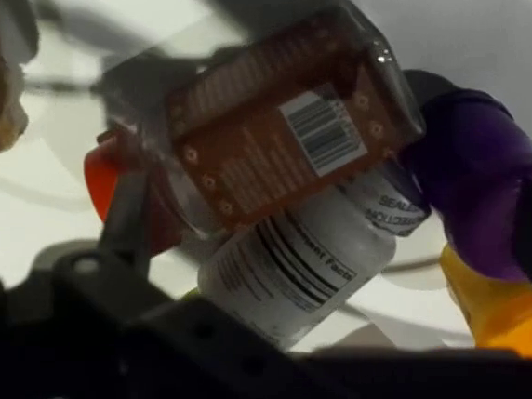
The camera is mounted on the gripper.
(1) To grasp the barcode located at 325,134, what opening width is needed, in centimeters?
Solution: 1.7 cm
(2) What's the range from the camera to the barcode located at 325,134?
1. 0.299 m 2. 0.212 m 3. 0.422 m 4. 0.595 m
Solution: 2
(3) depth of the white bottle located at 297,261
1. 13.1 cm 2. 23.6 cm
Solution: 2
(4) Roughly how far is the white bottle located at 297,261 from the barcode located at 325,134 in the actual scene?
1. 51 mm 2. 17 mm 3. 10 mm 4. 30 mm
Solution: 1
